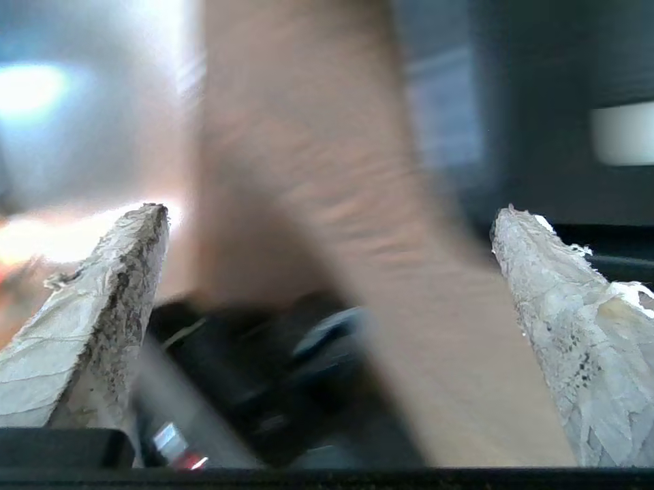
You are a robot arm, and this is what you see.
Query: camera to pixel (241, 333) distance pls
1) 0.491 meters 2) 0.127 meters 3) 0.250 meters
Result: 1
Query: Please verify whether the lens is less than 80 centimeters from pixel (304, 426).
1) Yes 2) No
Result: 1
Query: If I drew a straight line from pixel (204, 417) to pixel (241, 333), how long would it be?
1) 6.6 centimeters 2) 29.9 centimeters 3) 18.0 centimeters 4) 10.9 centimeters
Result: 4
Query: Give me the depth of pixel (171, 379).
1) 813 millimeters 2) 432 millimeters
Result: 2
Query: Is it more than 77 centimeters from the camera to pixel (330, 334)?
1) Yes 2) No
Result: 2
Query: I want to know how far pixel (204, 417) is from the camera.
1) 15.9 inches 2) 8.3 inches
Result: 1
